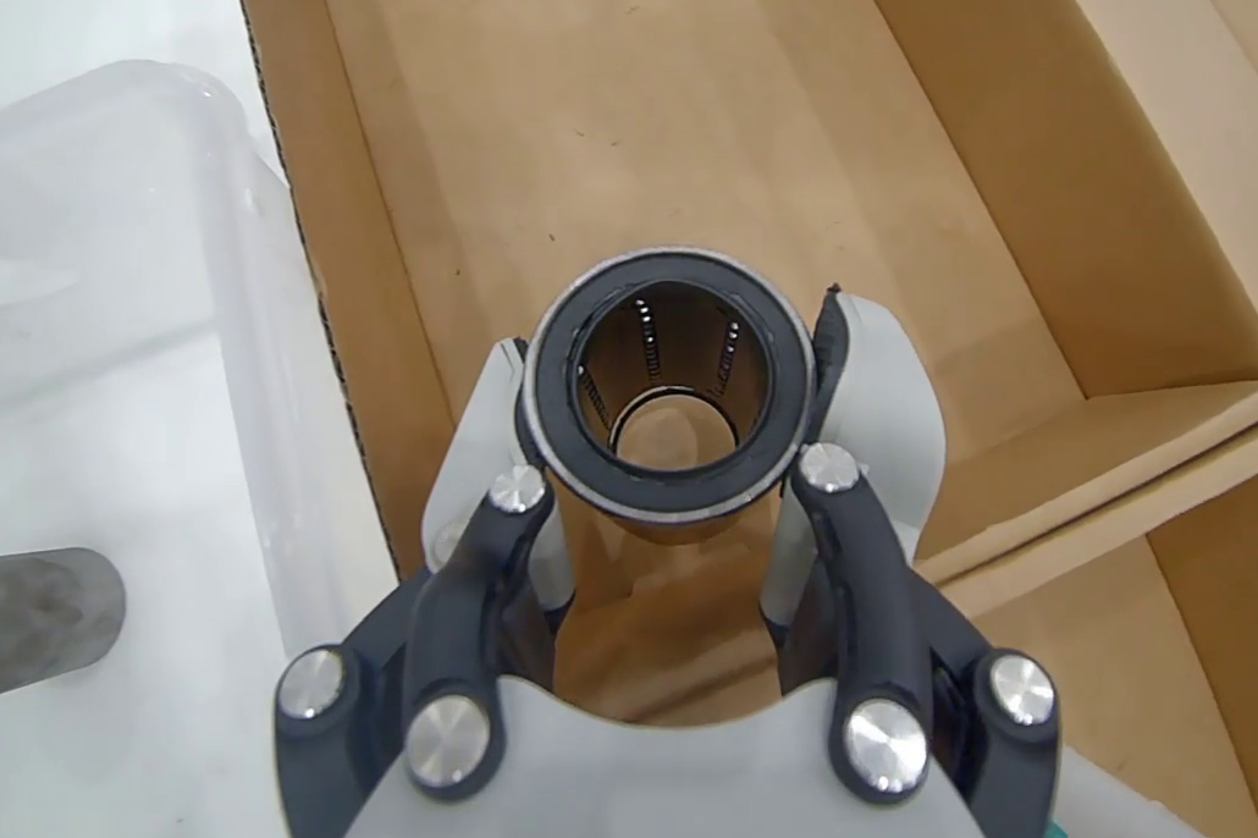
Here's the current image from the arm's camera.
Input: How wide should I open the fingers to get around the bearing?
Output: 5.2 cm
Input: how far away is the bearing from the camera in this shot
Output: 10.5 cm
